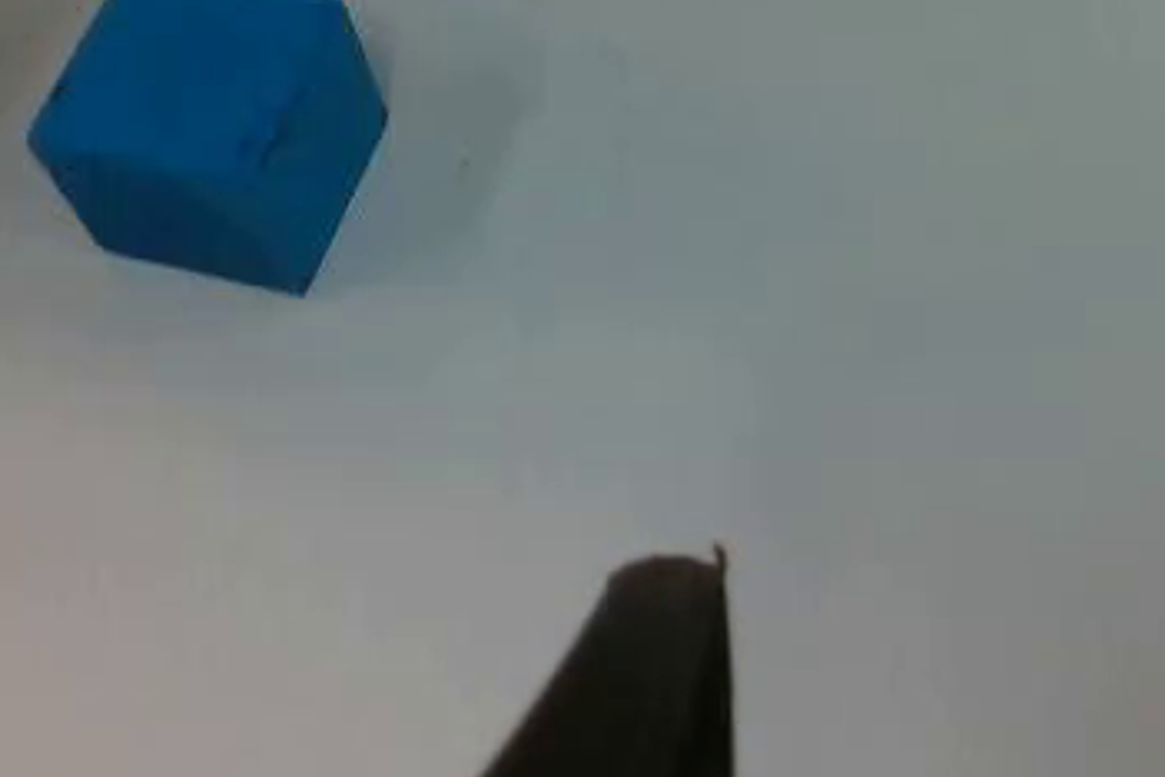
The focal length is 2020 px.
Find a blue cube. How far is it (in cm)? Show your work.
Location: (210, 121)
Opposite edges: (55, 86), (369, 158)
Apparent size = √((369 - 55)² + (158 - 86)²) = 322 px
Actual size ≈ 6.8 cm
Depth = focal length · actual size / apparent size = 2020 · 6.8 / 322 = 42.7 cm
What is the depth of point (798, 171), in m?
0.456
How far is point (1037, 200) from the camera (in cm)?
45.0
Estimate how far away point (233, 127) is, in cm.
41.1
